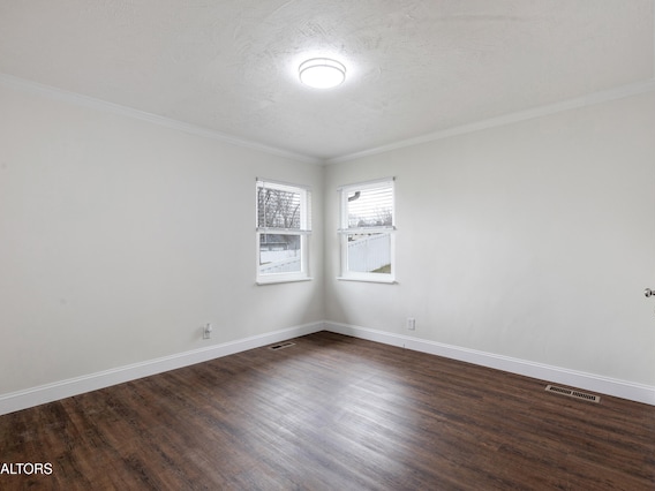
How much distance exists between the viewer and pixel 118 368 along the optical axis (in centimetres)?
324

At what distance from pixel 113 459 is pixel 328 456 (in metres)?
1.30

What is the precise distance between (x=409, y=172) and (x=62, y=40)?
3.51 metres

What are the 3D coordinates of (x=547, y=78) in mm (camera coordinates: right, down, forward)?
(1715, -1303, 2813)

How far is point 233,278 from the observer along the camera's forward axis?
4186 millimetres

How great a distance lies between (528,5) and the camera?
1.95 meters

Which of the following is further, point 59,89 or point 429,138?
point 429,138

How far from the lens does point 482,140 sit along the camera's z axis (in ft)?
12.5

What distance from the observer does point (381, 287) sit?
4681 mm

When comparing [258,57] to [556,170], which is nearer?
[258,57]

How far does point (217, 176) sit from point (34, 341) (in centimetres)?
229

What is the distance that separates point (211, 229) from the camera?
13.1 ft

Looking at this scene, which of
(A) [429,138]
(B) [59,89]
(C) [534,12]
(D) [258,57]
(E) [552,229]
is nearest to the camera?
(C) [534,12]

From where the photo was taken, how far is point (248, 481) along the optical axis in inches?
75.6

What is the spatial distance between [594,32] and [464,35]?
793mm

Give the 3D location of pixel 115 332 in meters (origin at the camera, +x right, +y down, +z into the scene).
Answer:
(-1.97, 0.81, 3.24)

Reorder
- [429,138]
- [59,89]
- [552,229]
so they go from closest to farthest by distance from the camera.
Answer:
[59,89]
[552,229]
[429,138]

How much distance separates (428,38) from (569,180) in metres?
1.99

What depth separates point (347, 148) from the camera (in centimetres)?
469

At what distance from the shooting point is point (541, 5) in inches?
76.9

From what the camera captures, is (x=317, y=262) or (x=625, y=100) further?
(x=317, y=262)

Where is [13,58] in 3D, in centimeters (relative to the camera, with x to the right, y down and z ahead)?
(-217, -129, 238)

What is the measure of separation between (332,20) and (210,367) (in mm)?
3338
